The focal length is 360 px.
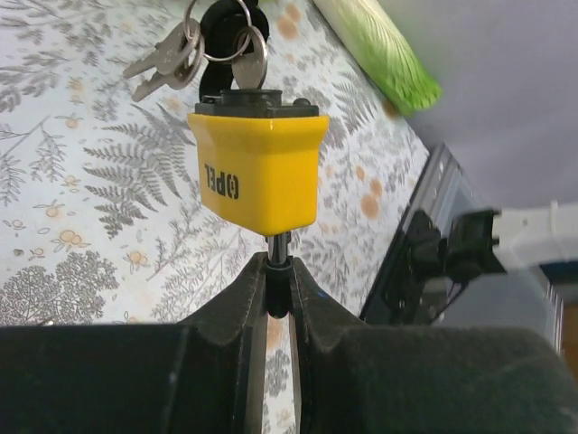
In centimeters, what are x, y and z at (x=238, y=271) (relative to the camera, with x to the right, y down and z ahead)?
(-4.8, 5.7, 39.5)

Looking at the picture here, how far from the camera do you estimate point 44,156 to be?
311 mm

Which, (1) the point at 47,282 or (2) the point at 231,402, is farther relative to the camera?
(1) the point at 47,282

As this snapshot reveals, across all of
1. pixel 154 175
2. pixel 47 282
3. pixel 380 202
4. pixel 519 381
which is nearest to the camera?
pixel 519 381

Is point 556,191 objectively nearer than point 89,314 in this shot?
No

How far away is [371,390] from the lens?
3.2 cm

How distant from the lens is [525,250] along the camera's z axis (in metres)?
0.436

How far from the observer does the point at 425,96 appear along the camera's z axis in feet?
1.983

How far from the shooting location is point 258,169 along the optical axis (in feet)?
0.322

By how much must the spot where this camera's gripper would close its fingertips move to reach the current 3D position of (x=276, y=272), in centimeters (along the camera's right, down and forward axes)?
(0.0, 0.0, -2.8)

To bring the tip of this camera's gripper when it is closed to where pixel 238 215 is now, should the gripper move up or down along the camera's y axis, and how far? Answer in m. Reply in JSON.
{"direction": "up", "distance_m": 0.019}

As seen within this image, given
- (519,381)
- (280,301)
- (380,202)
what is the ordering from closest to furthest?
(519,381) < (280,301) < (380,202)

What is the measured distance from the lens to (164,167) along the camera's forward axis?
0.374 meters

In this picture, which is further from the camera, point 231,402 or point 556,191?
point 556,191

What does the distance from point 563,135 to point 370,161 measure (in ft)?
1.134

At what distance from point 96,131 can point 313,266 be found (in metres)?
0.290

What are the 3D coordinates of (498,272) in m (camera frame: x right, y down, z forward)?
(0.292, 0.070, 0.471)

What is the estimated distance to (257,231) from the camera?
4.17 inches

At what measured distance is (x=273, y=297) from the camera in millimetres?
125

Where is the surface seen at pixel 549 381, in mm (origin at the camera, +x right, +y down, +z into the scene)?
(23, 14, 31)

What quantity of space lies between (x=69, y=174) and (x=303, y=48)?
0.396 metres

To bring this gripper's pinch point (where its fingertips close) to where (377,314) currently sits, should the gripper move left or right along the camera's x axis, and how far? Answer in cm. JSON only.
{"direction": "right", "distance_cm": 13.9}

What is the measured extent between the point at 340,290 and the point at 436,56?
443mm

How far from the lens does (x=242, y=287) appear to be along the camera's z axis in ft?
0.340

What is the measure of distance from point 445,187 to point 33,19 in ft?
2.233

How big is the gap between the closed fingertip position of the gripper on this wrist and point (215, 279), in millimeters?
241

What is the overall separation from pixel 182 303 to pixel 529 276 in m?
0.838
